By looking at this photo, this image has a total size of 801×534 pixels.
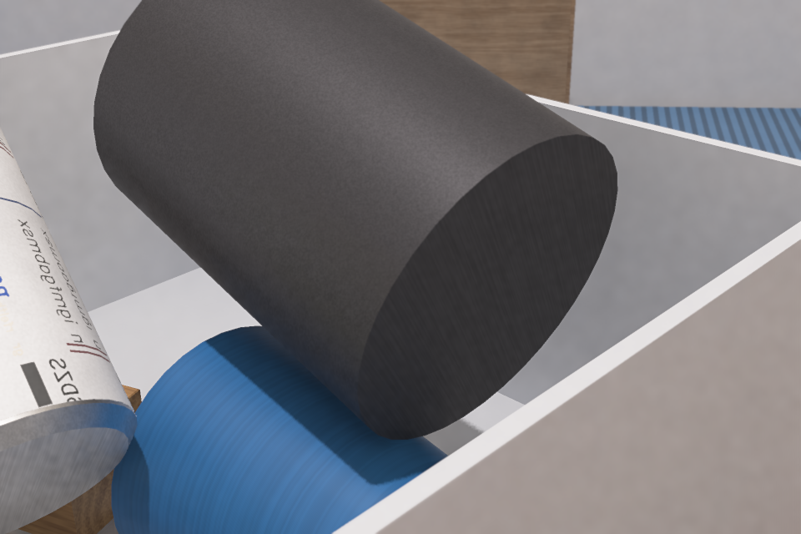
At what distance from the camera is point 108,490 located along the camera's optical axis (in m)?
0.336

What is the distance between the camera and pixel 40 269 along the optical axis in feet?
0.841

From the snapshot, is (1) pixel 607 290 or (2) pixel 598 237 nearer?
(2) pixel 598 237

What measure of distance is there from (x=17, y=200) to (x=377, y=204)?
0.330 ft

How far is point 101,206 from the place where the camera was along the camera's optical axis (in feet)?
1.498

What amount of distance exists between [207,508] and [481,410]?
15.4cm

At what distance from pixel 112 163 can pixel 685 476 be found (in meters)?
0.166

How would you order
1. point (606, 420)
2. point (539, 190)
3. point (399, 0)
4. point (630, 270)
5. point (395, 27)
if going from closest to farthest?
point (606, 420) < point (539, 190) < point (395, 27) < point (630, 270) < point (399, 0)

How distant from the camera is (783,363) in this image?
267 mm

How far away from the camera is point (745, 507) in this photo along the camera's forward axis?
279 mm

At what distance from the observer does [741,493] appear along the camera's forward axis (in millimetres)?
273

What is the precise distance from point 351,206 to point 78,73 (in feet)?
0.802

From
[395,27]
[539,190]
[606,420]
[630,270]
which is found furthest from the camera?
[630,270]

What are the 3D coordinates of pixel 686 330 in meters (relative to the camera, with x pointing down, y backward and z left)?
(0.013, -0.217, -0.058)

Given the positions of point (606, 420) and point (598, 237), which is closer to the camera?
point (606, 420)

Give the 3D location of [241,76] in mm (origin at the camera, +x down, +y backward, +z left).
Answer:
(-45, -250, 37)

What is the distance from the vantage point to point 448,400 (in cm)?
27.0

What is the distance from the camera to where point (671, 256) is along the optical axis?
333 mm

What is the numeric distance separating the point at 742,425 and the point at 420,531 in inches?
4.81

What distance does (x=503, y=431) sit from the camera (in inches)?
7.08

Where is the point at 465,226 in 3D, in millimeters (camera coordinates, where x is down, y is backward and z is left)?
(-9, -226, -14)

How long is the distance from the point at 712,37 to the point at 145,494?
3.426 meters

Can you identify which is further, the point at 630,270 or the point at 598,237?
the point at 630,270
